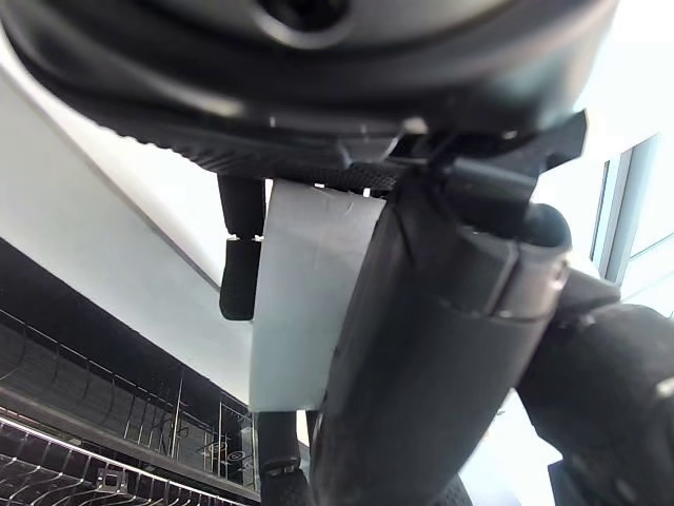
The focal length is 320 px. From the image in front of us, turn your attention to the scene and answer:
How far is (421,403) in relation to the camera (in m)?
0.061

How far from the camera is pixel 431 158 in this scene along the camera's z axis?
0.176 feet

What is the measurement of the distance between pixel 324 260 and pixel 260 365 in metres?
0.039

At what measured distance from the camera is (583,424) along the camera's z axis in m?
0.062

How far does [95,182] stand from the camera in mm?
154

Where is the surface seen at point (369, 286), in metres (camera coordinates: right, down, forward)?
(0.003, 0.004, 0.063)

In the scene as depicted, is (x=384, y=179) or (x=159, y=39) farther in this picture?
(x=384, y=179)

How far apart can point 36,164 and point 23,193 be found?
0.051 ft

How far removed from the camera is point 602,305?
0.091 m

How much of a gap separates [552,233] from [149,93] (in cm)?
6.5

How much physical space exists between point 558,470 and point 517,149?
3.47 inches

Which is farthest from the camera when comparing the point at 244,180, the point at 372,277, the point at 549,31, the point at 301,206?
the point at 244,180

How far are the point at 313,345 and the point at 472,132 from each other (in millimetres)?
70

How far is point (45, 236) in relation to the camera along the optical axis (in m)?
0.158

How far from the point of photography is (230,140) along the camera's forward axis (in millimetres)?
53

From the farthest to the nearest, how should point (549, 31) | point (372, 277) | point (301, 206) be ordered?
point (301, 206) → point (372, 277) → point (549, 31)

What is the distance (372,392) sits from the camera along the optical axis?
0.064 m

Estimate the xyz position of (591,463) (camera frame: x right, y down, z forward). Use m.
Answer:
(0.047, 0.039, 0.063)

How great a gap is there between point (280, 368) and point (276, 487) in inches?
2.27

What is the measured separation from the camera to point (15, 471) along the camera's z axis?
0.214 m

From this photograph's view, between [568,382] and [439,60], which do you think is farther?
[568,382]

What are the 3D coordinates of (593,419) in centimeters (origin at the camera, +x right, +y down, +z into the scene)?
(4.5, 2.9, 6.0)
